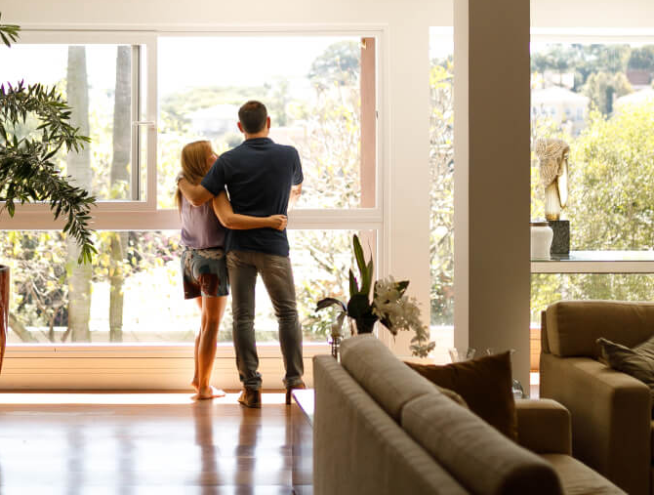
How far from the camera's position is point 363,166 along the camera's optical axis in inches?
256

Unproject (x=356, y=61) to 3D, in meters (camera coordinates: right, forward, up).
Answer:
(0.19, 6.47, 1.20)

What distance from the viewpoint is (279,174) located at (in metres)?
5.74

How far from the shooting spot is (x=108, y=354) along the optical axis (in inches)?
248

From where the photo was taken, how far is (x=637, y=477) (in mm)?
3909

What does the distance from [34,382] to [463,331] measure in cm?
282

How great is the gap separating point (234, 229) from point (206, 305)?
51cm

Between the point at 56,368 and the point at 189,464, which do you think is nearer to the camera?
the point at 189,464

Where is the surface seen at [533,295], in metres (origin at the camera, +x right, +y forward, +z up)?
(1.38, 6.91, -0.32)

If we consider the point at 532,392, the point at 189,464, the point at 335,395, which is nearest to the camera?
the point at 335,395

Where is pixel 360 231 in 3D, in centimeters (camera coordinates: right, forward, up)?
(21, 648, 10)

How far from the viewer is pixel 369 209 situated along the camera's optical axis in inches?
253

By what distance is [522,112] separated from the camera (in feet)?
16.1

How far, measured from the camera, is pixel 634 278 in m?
6.88

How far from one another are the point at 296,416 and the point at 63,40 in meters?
3.25

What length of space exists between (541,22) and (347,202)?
168 cm

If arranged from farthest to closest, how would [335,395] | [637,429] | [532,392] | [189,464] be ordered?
[532,392], [189,464], [637,429], [335,395]

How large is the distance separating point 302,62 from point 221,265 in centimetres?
149

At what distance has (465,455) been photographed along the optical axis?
6.99 feet

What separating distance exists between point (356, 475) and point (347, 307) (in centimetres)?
133

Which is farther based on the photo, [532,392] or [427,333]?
[532,392]

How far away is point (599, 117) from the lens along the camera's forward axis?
22.6 feet
